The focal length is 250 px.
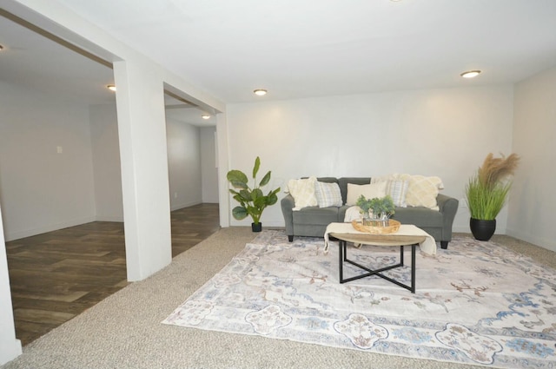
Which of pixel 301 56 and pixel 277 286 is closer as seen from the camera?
pixel 277 286

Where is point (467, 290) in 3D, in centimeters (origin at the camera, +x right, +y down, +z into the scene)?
(161, 90, 212)

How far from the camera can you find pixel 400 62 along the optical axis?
2889 millimetres

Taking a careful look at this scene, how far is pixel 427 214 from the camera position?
3.23 metres

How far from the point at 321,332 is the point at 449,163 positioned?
368 cm

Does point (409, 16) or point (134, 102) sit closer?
point (409, 16)

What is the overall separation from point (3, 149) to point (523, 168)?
7.54 metres

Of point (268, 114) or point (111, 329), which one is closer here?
point (111, 329)

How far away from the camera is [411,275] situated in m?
2.23

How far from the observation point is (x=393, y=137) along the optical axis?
13.7ft

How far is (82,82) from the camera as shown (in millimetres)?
3613

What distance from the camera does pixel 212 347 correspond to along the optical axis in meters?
1.51

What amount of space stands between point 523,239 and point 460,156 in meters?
1.41

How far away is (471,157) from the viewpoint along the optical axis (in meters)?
3.95

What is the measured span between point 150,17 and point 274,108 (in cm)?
275

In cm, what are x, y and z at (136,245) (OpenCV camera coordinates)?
(-135, 58, 239)

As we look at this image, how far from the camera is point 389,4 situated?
1.81m

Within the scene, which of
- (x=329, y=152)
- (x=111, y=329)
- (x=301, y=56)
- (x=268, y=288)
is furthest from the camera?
(x=329, y=152)

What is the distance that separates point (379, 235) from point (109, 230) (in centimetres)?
443

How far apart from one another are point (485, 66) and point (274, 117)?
9.84 ft

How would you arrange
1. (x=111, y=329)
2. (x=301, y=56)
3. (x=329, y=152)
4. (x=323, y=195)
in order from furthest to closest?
(x=329, y=152), (x=323, y=195), (x=301, y=56), (x=111, y=329)

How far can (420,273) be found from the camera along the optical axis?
2.48m

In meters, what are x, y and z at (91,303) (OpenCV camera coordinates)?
(-1.52, 0.97, 2.04)
